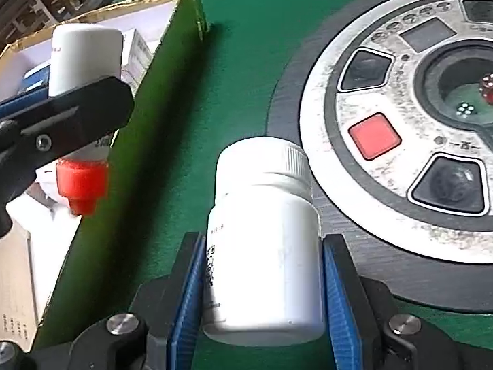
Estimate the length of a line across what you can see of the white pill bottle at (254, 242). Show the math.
Actual span: about 3.2 cm
Endpoints: (206, 242), (321, 242)
Span in pixels = 321 - 206 = 115 px
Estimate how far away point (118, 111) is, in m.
0.137
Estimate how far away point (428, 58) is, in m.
0.220
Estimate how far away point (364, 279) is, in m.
0.096
